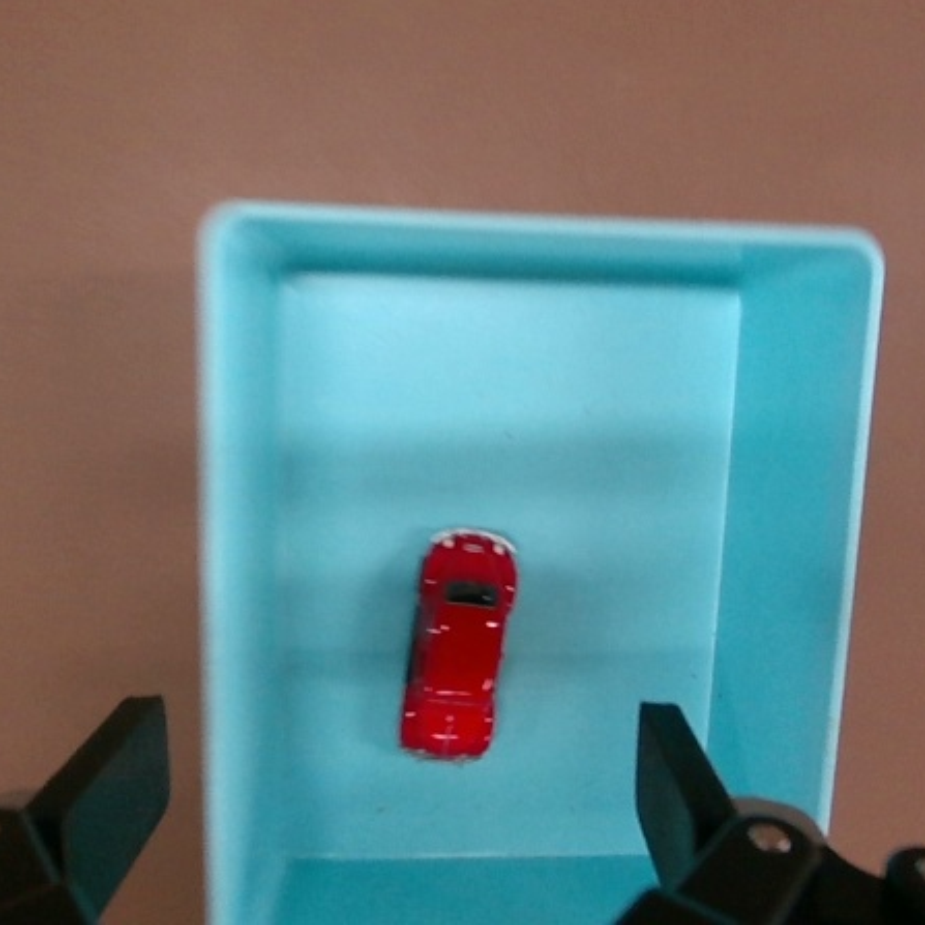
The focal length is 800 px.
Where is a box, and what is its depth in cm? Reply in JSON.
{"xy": [634, 398], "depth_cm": 38.9}
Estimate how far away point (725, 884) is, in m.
0.096
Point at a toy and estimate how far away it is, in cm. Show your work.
Pixel: (468, 568)
Endpoints: (444, 759), (475, 531)
Size in pixels = sqrt((475 - 444)^2 + (759 - 531)^2) = 230 px
Physical size ≈ 10.6 cm
Distance = focal length * physical size / size in pixels = 800 * 10.6 / 230 = 36.9 cm
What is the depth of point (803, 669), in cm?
33.0
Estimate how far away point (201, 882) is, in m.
0.399
